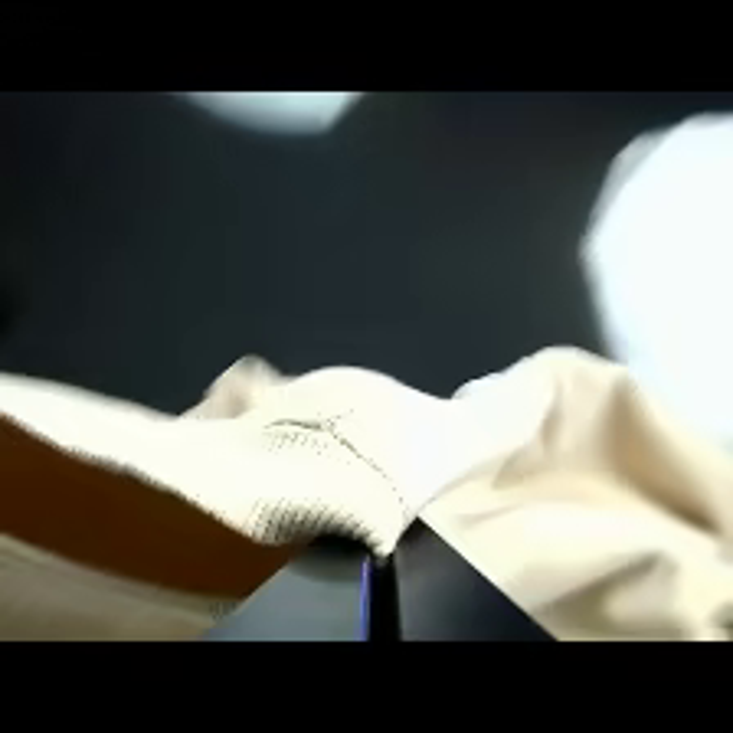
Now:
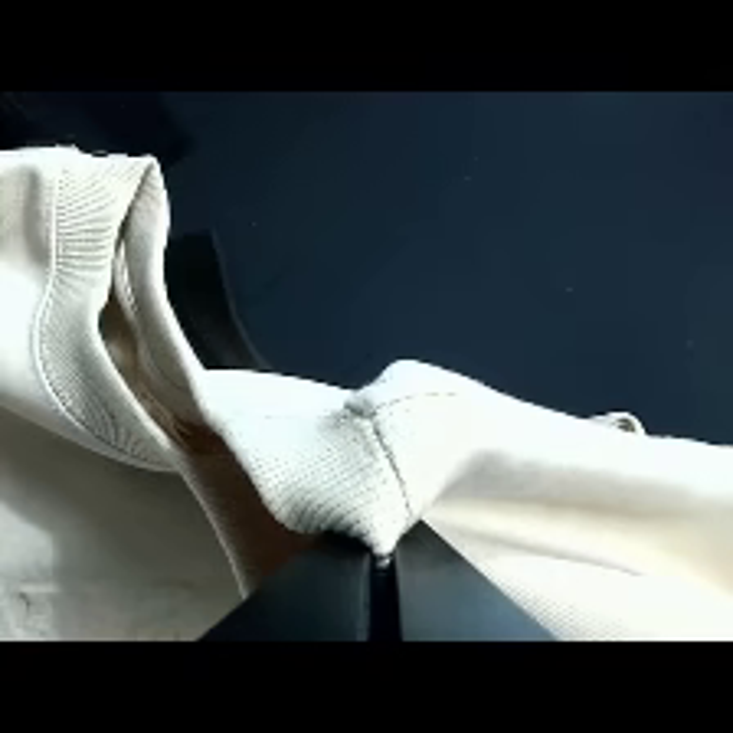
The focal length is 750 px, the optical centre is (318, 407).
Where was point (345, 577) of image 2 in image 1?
on the gripper
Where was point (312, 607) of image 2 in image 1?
on the gripper
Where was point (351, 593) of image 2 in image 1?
on the gripper
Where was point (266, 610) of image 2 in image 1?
on the gripper
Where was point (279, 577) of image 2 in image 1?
on the gripper
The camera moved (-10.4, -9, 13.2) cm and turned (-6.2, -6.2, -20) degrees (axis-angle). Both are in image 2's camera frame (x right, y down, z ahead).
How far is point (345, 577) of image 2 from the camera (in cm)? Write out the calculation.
In image 1: it moves with the camera, so can't triangulate
Estimated depth ≈ 12.2 cm
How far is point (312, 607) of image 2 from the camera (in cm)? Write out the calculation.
In image 1: it moves with the camera, so can't triangulate
Estimated depth ≈ 11.2 cm
